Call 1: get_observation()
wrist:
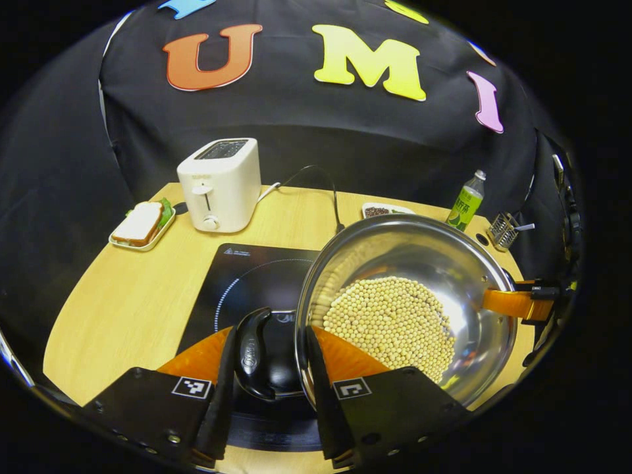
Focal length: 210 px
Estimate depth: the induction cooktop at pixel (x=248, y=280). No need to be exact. 25 cm
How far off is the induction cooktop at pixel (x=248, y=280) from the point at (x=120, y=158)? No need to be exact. 70 cm
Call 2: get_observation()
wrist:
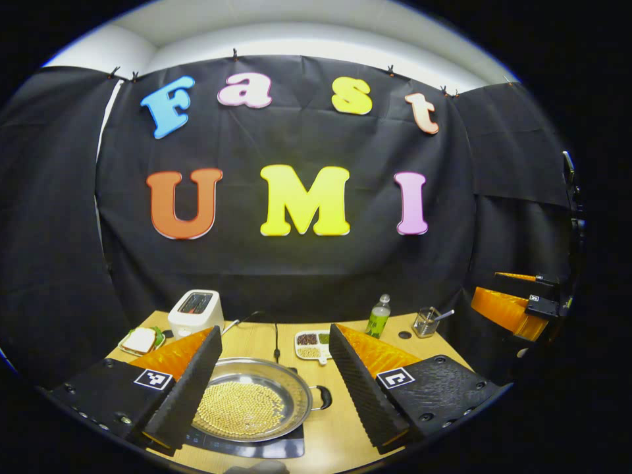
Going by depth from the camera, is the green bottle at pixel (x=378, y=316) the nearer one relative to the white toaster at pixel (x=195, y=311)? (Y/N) N
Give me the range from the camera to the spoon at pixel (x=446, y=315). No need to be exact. 55 cm
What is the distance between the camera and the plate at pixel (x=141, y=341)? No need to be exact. 38 cm
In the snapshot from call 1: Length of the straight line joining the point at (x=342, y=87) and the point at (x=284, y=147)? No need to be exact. 26 cm
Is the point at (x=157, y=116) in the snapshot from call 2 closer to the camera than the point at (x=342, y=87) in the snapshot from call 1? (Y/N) N
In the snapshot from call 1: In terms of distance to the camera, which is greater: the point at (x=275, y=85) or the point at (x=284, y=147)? the point at (x=284, y=147)
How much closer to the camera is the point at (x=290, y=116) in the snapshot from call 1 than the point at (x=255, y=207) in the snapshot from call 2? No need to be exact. 22 cm
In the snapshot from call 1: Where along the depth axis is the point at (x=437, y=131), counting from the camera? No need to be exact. 50 cm
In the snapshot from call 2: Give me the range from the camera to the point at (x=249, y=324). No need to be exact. 66 cm
